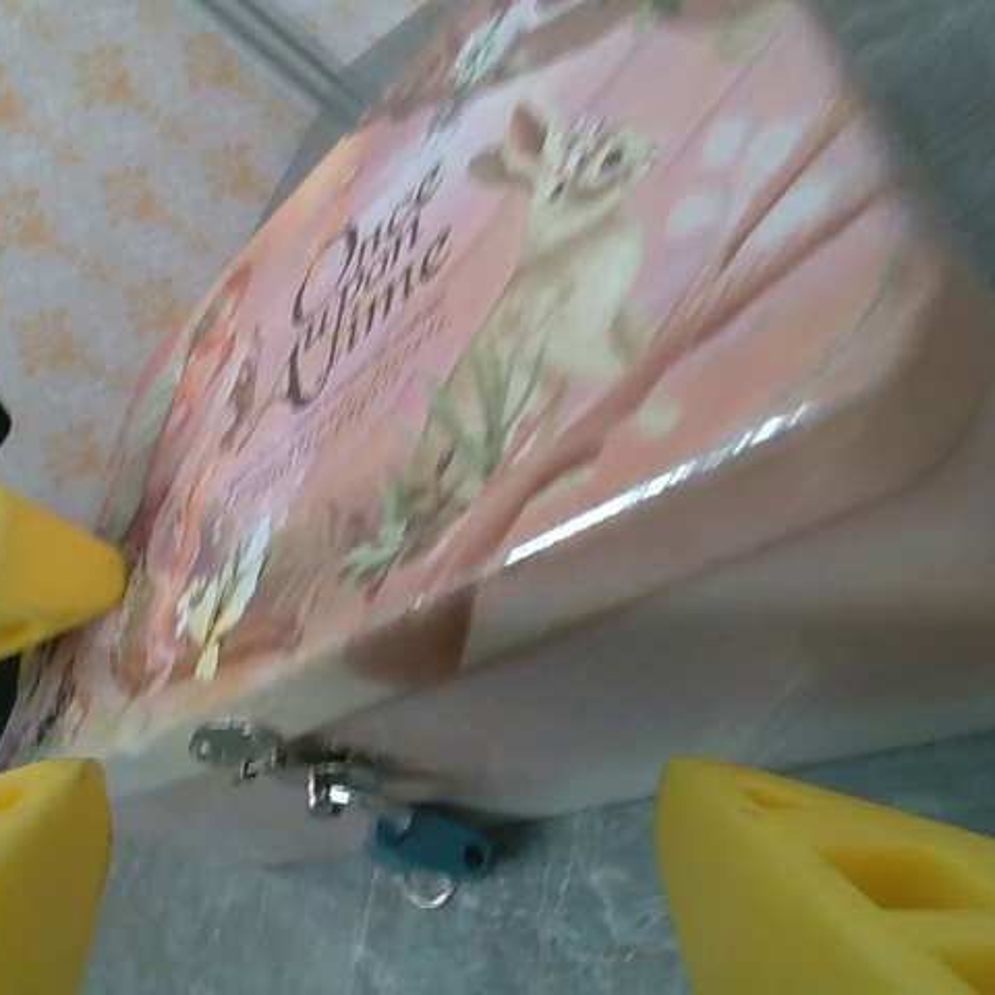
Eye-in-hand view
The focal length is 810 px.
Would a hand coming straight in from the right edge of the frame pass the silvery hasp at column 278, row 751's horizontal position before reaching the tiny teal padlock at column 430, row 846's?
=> No
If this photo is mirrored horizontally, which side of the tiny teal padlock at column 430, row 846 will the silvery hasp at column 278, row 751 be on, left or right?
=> Right
